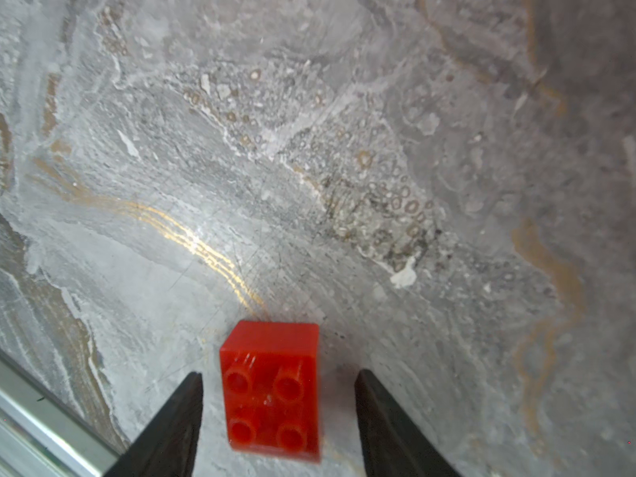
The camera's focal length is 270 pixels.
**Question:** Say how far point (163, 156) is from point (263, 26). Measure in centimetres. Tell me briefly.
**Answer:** Straight-line distance, point (163, 156) to point (263, 26): 5.6 centimeters.

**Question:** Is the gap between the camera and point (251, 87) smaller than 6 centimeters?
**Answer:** nope

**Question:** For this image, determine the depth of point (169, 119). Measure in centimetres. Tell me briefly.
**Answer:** The camera depth at point (169, 119) is 9.3 centimeters.

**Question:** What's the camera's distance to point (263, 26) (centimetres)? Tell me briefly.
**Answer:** The distance from the camera to point (263, 26) is 8.6 centimeters.

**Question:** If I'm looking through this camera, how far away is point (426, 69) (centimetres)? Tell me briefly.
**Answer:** The distance between the lens and point (426, 69) is 8.6 centimeters.

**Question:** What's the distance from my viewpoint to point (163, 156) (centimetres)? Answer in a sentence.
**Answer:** Seen from the camera, point (163, 156) lies at a depth of 9.5 centimeters.

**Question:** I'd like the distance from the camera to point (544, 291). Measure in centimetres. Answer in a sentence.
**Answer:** The estimated depth of point (544, 291) from the camera is 9.4 centimeters.

